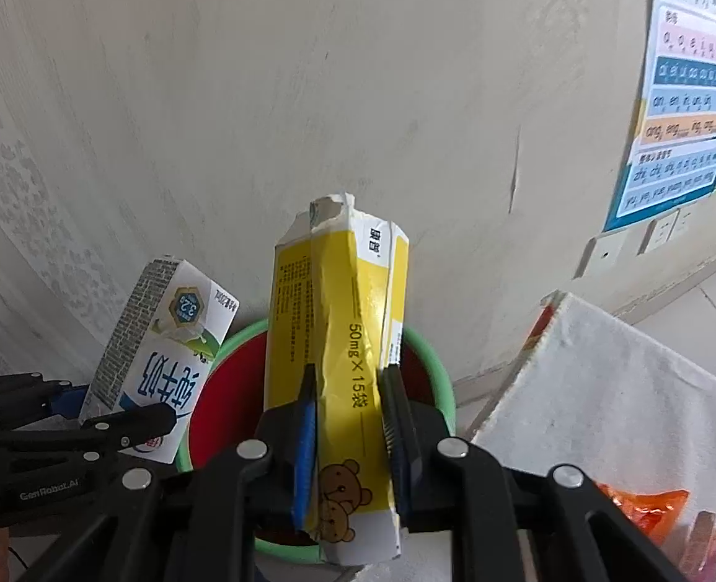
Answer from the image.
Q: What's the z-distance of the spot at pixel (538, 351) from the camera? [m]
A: roughly 0.332 metres
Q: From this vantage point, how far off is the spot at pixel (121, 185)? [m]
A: roughly 0.267 metres
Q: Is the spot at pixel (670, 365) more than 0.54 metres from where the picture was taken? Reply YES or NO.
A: NO
